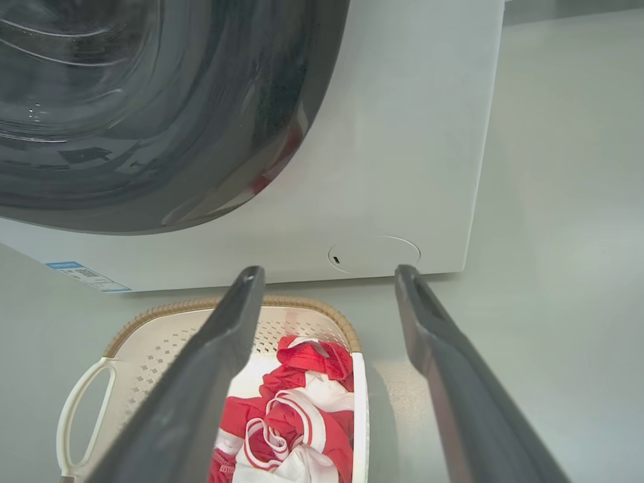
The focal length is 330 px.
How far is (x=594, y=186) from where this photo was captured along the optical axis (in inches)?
18.70

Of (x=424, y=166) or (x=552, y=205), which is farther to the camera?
(x=552, y=205)

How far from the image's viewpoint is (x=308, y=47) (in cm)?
21.2

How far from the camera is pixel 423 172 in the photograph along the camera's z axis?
31.7cm

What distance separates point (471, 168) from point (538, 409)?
0.918ft

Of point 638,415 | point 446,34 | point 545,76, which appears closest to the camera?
point 446,34

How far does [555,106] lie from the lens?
589mm

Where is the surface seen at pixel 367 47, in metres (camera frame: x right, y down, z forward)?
(0.031, -0.131, 0.229)

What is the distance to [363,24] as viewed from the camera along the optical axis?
218mm

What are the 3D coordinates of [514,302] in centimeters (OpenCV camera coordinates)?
(25.7, 8.1, 41.8)

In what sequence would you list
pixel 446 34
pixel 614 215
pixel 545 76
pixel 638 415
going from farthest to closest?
pixel 545 76 → pixel 614 215 → pixel 638 415 → pixel 446 34

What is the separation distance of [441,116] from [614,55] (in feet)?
2.114

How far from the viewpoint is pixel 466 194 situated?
1.102 ft

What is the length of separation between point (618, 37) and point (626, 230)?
49.0cm

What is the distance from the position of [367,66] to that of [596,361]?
404 millimetres

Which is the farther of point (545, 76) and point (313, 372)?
point (545, 76)

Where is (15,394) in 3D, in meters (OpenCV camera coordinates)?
(-0.559, 0.278, 0.583)

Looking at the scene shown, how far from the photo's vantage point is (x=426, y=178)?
1.058 ft

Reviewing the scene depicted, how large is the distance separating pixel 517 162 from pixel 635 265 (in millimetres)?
238

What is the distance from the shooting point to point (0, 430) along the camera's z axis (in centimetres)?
54.7

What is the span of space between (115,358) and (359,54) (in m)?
0.411

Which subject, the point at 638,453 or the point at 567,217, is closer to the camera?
the point at 638,453

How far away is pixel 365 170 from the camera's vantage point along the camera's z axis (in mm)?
319
